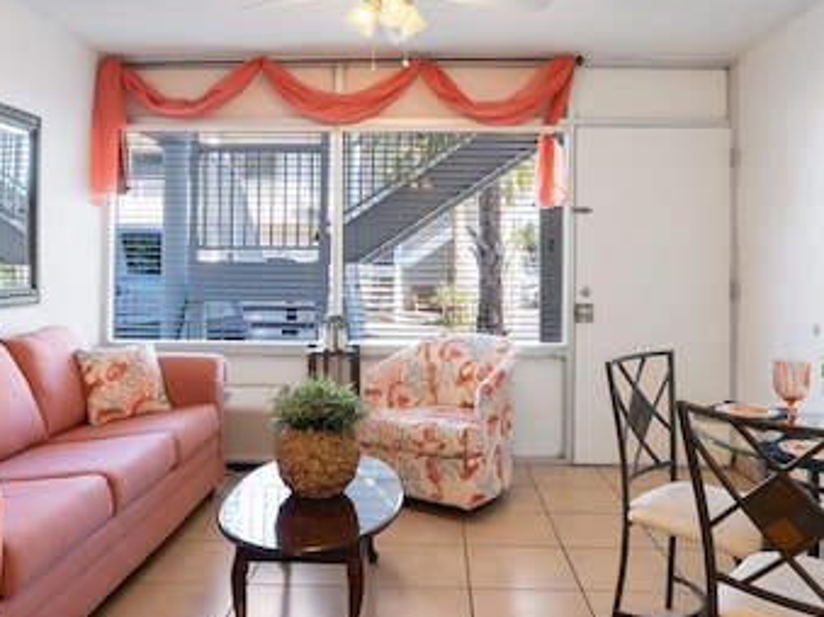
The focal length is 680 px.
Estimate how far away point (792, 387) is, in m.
2.098
